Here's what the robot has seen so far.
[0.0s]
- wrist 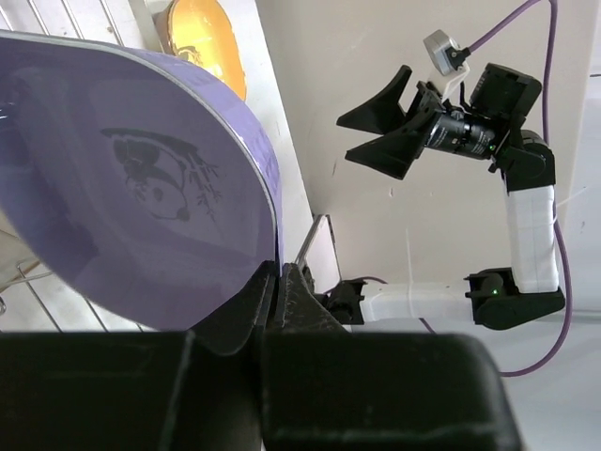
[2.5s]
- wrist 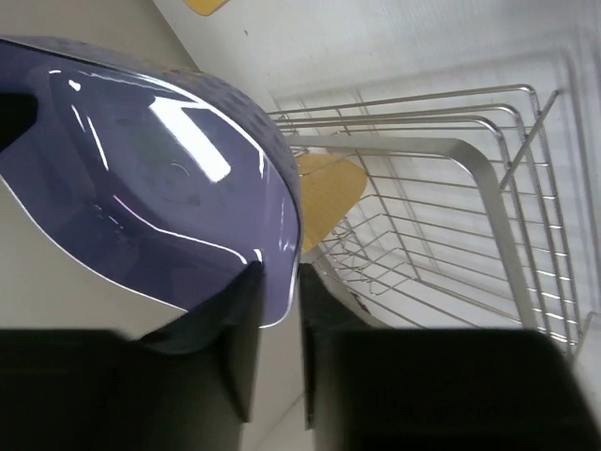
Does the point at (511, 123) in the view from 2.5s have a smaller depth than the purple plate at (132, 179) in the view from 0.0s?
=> no
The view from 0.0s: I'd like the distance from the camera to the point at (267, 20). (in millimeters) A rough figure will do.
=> approximately 763 millimeters
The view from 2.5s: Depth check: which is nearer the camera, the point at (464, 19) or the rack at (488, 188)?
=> the rack at (488, 188)
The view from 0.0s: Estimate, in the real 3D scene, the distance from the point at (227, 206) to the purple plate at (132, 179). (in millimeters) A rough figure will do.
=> approximately 53 millimeters
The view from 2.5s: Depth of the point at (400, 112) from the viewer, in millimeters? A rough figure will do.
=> approximately 350 millimeters
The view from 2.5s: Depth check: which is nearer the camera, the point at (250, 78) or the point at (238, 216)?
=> the point at (238, 216)
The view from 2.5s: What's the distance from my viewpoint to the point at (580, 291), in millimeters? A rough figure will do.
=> approximately 339 millimeters
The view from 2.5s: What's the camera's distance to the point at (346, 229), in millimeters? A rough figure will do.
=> approximately 647 millimeters
